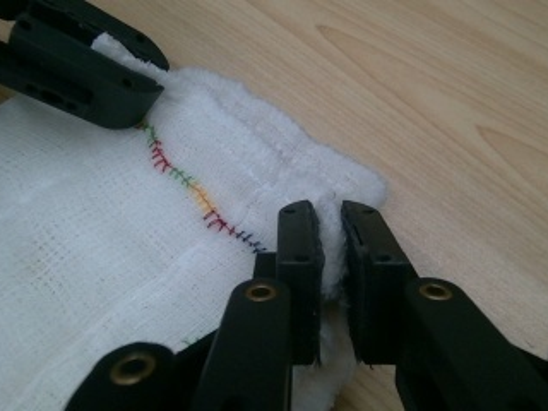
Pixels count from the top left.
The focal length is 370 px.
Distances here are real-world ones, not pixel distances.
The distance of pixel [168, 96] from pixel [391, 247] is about 8.0 cm.
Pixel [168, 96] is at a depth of 11.5 cm.
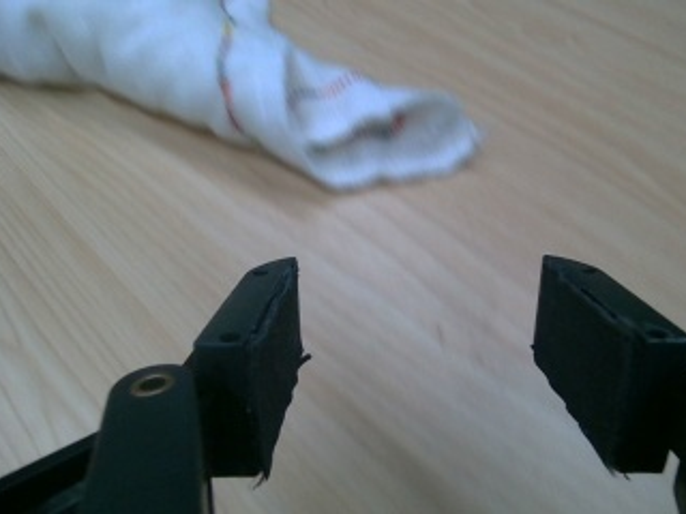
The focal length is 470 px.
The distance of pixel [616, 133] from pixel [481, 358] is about 14.5 cm.
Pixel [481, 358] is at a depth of 16.3 cm.
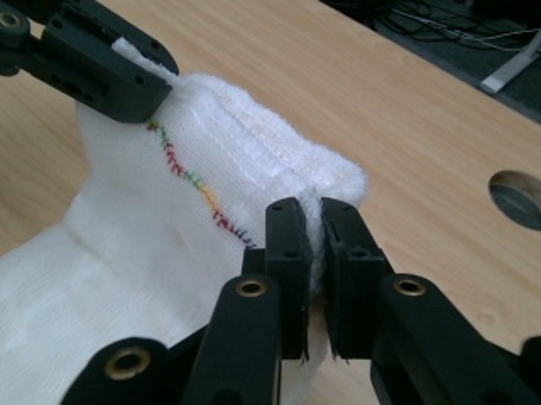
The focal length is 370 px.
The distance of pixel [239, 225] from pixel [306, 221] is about 2.0 cm.
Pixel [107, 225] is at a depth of 17.2 cm.
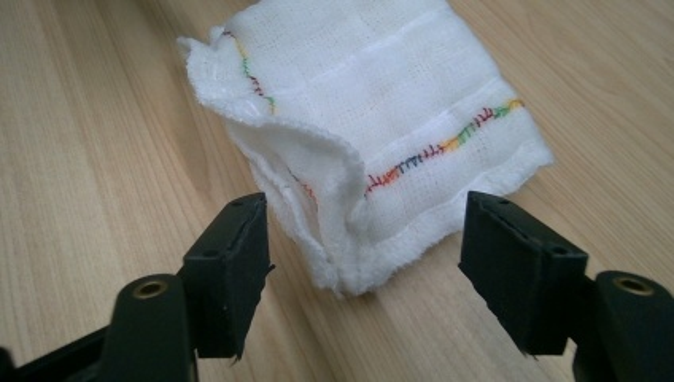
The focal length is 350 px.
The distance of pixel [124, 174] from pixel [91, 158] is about 1.7 cm.
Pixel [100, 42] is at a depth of 17.8 cm.
